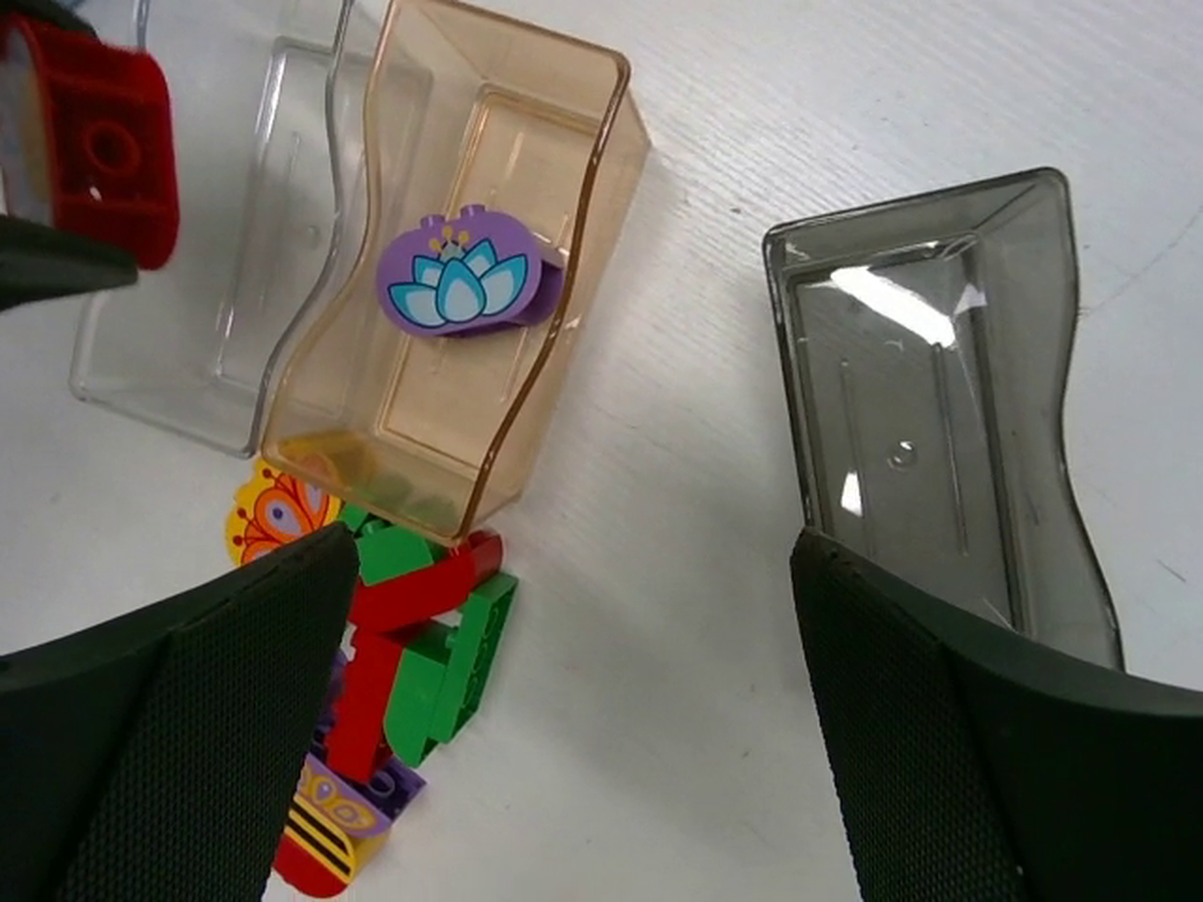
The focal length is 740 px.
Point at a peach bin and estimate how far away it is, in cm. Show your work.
Pixel: (493, 170)
Opposite edges: (357, 242), (585, 315)
Apparent size = sqrt((585 - 357)**2 + (315 - 242)**2) = 239 px
Physical size ~ 8.7 cm
Depth = focal length * physical size / apparent size = 740 * 8.7 / 239 = 26.9 cm
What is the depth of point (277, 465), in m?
0.253
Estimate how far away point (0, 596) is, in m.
0.369
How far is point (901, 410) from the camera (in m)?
0.269
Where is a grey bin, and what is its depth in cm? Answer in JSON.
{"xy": [940, 414], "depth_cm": 26.6}
